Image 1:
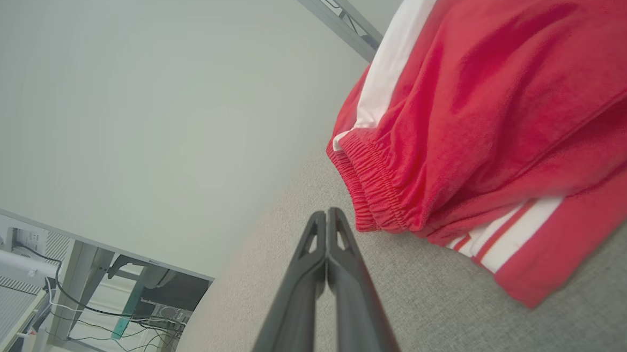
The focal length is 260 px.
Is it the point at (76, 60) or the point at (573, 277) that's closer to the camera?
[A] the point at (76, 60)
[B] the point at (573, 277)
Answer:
[B] the point at (573, 277)
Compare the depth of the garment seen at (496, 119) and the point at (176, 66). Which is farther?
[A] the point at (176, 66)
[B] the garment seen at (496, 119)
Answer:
[A] the point at (176, 66)
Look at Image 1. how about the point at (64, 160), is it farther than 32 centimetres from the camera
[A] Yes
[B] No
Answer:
[A] Yes
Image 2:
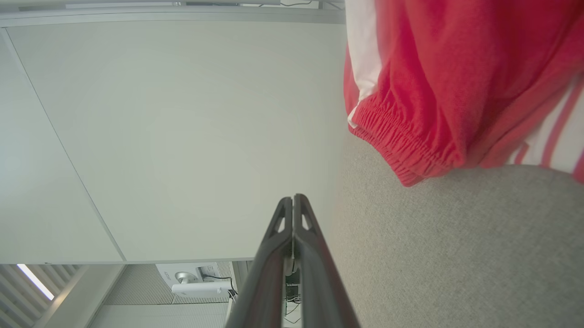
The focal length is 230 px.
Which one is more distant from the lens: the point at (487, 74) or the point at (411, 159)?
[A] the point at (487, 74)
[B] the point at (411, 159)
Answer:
[B] the point at (411, 159)
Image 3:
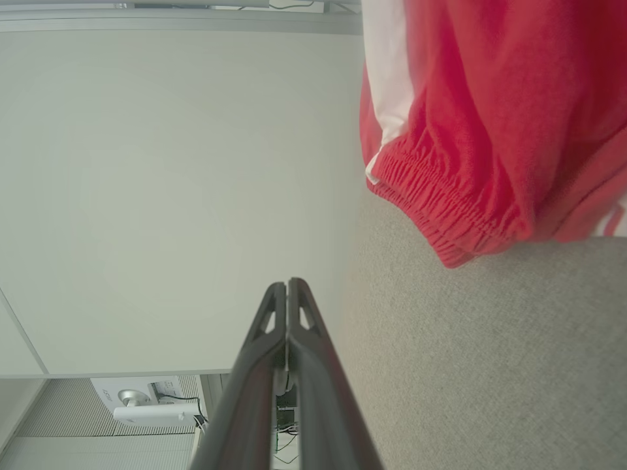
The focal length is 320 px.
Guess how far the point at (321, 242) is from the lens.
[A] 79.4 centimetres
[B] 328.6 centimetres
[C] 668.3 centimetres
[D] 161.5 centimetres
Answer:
[A] 79.4 centimetres
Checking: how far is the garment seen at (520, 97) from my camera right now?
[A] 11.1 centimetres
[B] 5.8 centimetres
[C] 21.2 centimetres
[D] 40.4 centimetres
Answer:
[A] 11.1 centimetres
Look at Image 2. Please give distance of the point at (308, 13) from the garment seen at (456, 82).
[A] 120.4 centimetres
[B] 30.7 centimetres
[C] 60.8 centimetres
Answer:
[C] 60.8 centimetres
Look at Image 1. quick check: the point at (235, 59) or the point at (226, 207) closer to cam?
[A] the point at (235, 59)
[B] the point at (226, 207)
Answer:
[A] the point at (235, 59)
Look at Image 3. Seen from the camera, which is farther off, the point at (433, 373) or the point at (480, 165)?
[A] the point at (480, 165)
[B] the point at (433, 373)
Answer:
[B] the point at (433, 373)
